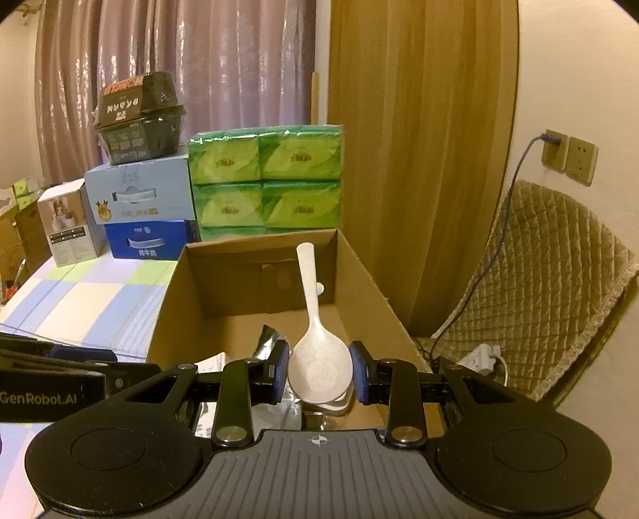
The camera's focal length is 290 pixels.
Tell me if the surface at 364,43 is nearer to the camera than 100 cm. (yes/no) -> Yes.
camera to the surface at 347,343 longer than camera to the surface at 176,124? (yes/no) -> No.
What is the direct line distance between the surface at 372,495 and the surface at 347,343? Tell me briefly. -> Looks like 35.8 cm.
What's the depth to the surface at 150,278? Answer in a sentence. -> The surface at 150,278 sits about 51.9 cm away.
